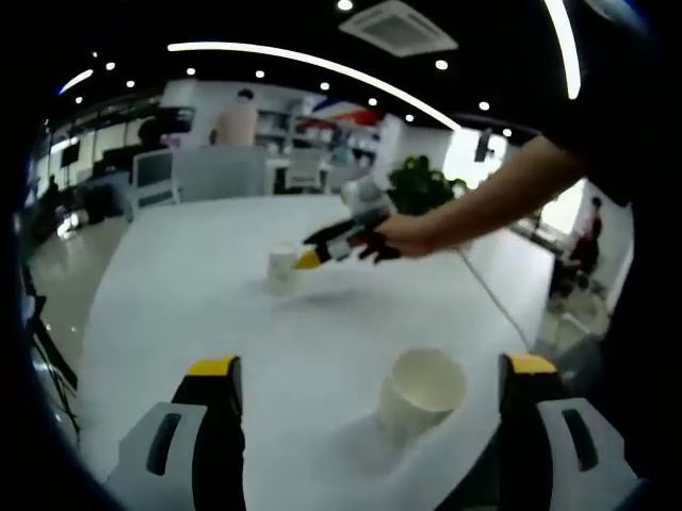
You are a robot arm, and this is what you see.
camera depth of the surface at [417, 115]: 217.2 inches
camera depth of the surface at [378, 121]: 216.7 inches
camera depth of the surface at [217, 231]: 23.0 inches
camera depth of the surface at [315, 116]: 177.9 inches
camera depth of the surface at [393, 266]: 24.2 inches
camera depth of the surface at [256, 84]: 132.0 inches
